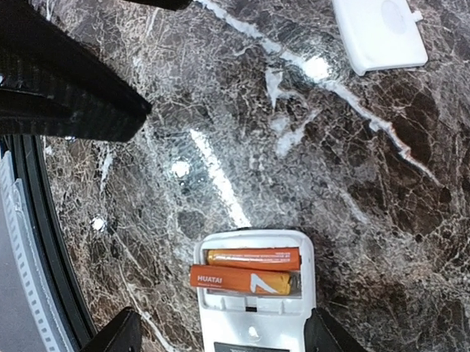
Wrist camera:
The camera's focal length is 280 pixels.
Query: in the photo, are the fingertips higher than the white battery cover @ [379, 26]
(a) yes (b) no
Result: b
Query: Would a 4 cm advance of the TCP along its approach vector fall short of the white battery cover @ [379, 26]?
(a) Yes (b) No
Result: a
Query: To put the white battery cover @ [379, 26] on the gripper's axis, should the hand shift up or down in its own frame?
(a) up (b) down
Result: a
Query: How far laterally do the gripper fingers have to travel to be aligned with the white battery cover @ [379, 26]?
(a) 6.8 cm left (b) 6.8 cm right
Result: b
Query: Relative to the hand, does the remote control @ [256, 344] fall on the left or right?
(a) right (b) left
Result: a
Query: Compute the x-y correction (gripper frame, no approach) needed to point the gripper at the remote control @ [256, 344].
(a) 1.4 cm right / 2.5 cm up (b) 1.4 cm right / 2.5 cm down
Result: b
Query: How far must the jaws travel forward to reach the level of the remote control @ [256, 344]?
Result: 0.6 cm
